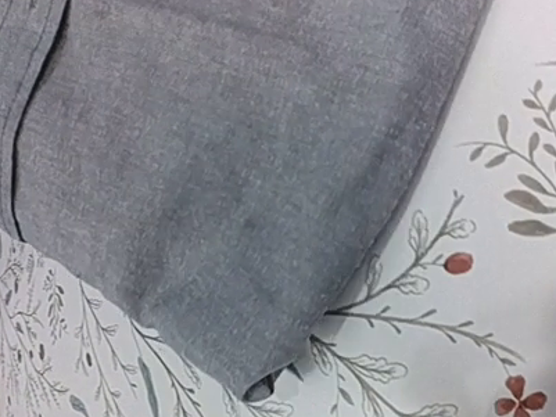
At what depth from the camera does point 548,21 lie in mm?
105

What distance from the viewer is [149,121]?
0.444ft

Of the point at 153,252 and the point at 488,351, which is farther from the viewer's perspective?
the point at 153,252

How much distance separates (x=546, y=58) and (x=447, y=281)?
2.55 inches

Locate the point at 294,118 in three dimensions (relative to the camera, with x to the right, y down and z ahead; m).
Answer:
(0.004, -0.023, 0.121)

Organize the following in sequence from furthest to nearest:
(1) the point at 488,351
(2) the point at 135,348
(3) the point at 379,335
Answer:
(2) the point at 135,348 > (3) the point at 379,335 > (1) the point at 488,351

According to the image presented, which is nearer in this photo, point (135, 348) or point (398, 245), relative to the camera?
point (398, 245)

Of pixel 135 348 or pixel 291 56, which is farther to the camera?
pixel 135 348

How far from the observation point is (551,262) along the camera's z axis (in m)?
0.097

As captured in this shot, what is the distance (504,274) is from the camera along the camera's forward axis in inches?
4.12

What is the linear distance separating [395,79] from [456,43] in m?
0.019

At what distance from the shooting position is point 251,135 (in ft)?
0.411

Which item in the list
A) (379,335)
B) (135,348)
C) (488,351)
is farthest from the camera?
(135,348)

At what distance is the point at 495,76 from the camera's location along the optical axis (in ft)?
0.373

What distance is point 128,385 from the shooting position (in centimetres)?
20.8

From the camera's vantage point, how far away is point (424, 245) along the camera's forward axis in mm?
120

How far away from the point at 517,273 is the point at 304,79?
72 millimetres

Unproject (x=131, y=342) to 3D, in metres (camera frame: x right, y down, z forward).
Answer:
(-0.070, 0.062, 0.210)

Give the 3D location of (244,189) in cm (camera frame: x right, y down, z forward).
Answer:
(-0.9, -0.5, 12.7)

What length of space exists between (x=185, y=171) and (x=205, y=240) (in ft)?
0.067

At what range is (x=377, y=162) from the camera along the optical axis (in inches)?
4.57

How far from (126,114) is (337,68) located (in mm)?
65

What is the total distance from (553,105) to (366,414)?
98 mm
